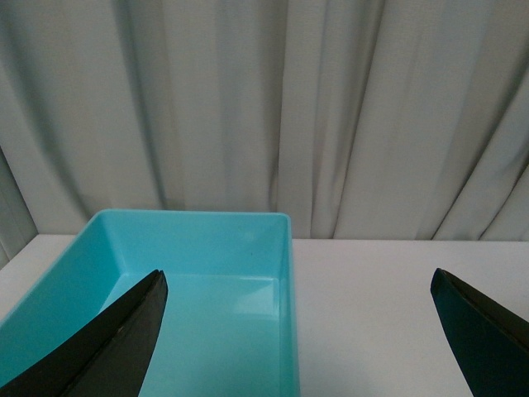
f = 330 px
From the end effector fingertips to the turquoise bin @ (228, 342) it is 30.6 cm.
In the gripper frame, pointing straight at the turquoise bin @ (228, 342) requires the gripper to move down.
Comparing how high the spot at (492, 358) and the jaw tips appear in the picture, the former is lower.
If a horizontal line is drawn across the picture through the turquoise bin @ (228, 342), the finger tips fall above it.
